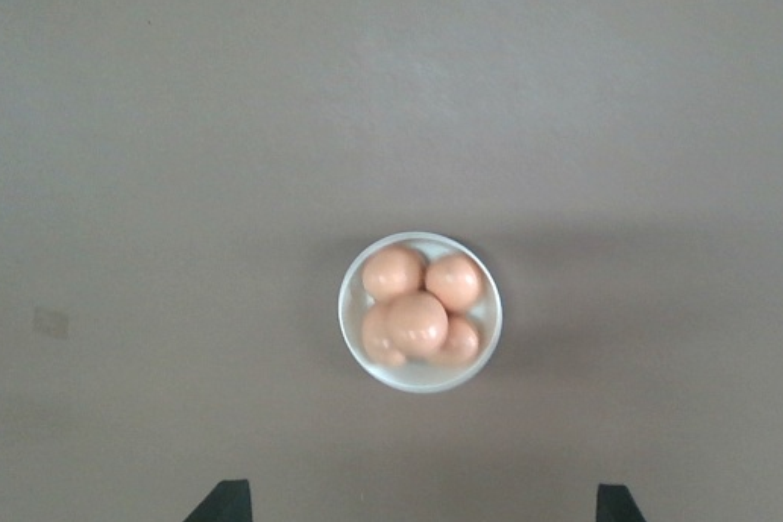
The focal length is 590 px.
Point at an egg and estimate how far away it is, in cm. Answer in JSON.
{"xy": [393, 273], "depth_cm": 41.6}
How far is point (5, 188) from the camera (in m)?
0.47
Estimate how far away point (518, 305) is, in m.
0.47
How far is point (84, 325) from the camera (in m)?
0.49
